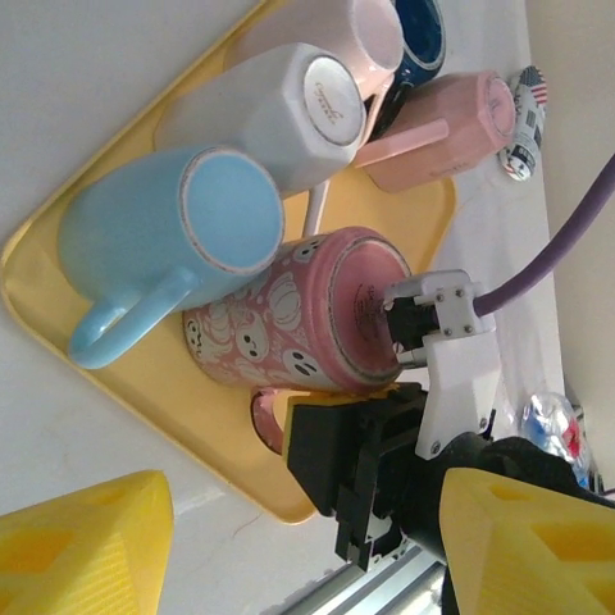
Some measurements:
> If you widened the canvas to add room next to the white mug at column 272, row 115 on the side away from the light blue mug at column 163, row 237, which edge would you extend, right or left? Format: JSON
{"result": "right"}
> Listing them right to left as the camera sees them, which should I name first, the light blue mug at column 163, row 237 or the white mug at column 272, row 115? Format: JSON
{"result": "the white mug"}
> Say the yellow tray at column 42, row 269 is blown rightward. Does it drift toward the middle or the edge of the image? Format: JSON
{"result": "the middle"}
